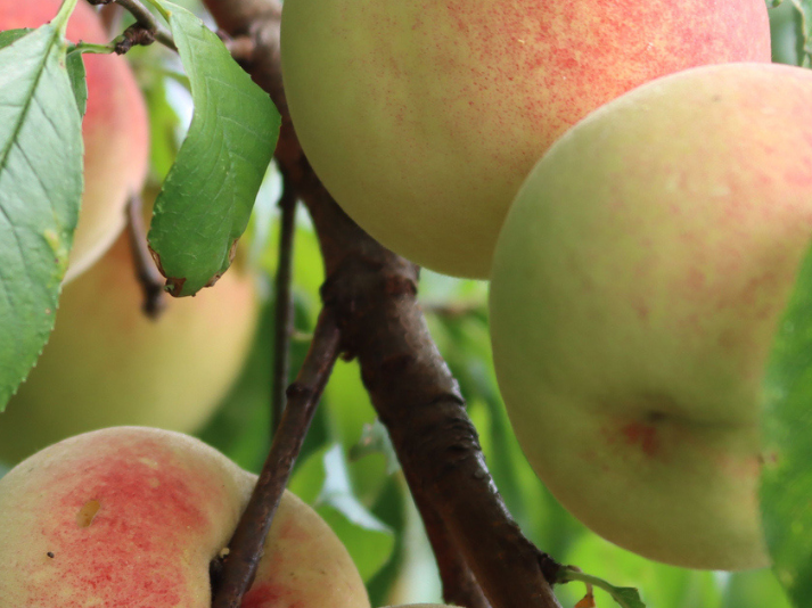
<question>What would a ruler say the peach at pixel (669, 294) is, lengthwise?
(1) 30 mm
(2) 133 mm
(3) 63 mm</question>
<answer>(3) 63 mm</answer>
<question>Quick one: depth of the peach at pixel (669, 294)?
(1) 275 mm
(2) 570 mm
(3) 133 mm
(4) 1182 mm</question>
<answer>(1) 275 mm</answer>
